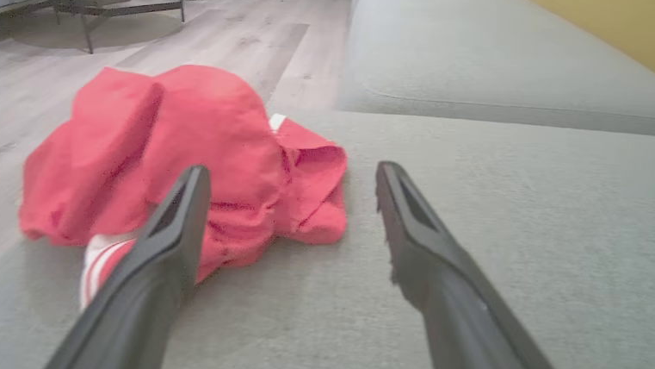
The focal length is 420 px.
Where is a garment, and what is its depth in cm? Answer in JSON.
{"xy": [154, 124], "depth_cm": 24.1}
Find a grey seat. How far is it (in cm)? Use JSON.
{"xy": [464, 53], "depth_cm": 73.0}
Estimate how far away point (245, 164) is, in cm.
24.8
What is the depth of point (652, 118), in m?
0.597
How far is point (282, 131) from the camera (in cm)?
35.8
